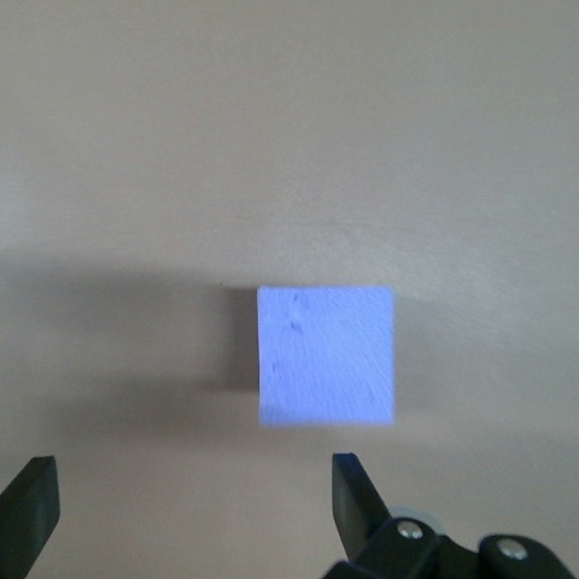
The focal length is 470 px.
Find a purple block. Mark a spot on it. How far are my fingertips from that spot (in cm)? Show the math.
Where the fingertips would meet: at (196, 461), depth: about 16.4 cm
Purple block: at (325, 337), depth: about 20.3 cm
Forward = object depth - fingertip depth = 20.3 - 16.4 = 3.9 cm
Right of the fingertips: about 5.3 cm
Down from the fingertips: about -4.0 cm
Distance = sqrt(forward^2 + right^2 + down^2) = sqrt(3.9^2 + 5.3^2 + (-4.0)^2) = 7.7 cm
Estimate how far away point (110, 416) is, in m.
0.271
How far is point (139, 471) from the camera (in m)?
0.270
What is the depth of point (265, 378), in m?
0.205
